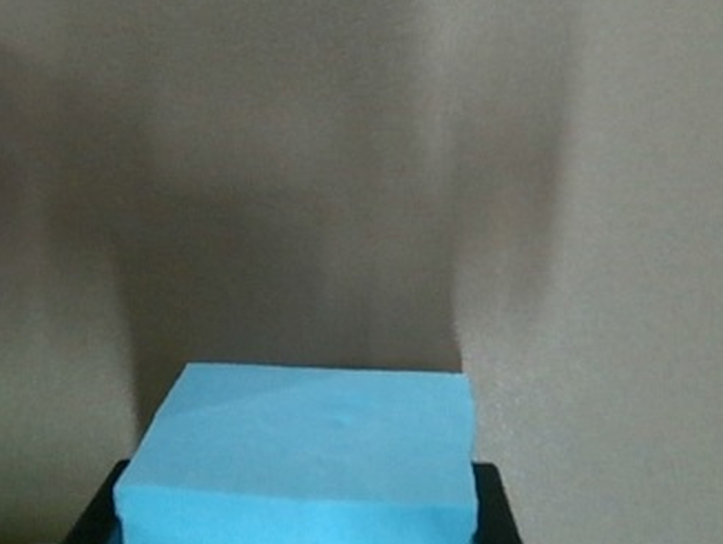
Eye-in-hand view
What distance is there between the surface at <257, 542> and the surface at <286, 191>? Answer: 7.0 centimeters
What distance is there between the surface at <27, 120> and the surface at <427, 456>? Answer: 10.2 centimeters
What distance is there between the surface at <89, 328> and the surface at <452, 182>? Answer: 8.2 centimeters
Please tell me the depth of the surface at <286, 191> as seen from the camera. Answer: 17.4 centimeters
